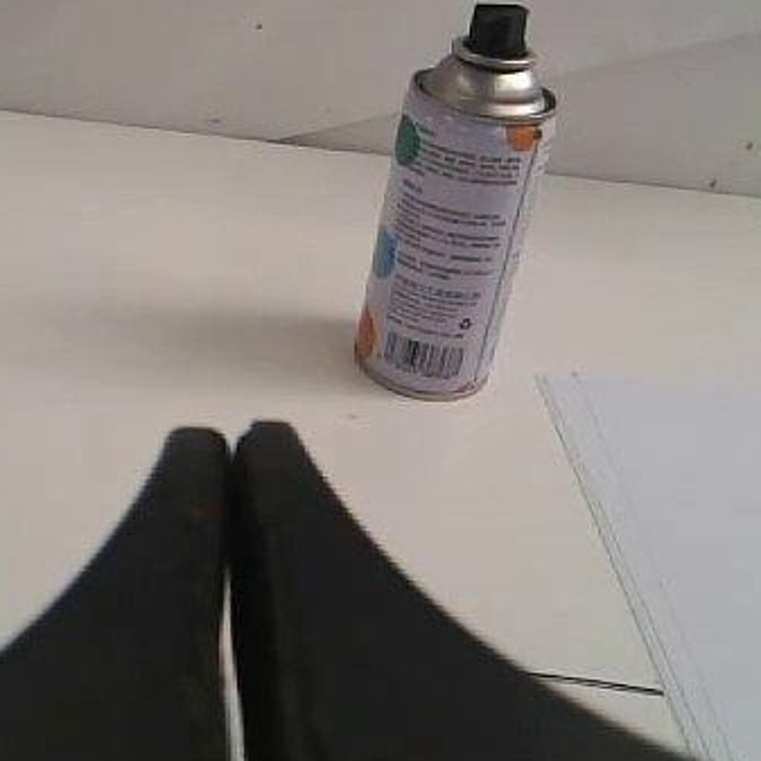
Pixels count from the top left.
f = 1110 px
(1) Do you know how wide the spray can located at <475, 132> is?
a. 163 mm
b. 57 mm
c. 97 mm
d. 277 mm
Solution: b
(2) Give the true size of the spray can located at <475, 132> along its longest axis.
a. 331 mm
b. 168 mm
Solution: b
